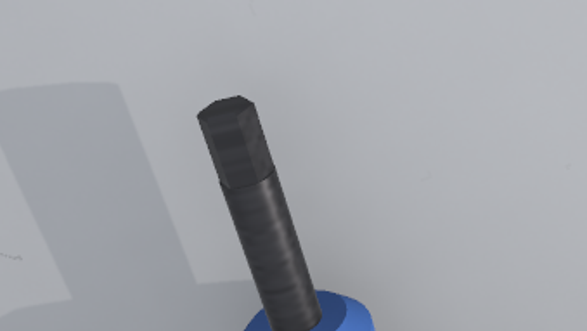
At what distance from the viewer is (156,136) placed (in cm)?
13.4

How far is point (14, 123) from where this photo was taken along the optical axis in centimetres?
13.5

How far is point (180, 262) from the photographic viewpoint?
14.3 centimetres

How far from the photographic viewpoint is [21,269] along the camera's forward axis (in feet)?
0.48

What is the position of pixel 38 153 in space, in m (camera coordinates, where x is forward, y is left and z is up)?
(0.137, 0.036, 0.002)

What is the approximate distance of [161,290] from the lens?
0.479 ft

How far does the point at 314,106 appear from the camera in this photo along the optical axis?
0.13 m

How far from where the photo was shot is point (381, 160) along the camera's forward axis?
13.4 centimetres

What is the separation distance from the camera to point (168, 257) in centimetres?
14.3

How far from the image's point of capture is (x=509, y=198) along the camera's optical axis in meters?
0.14

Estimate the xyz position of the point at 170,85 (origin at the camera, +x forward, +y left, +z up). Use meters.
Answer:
(0.131, 0.017, 0.011)
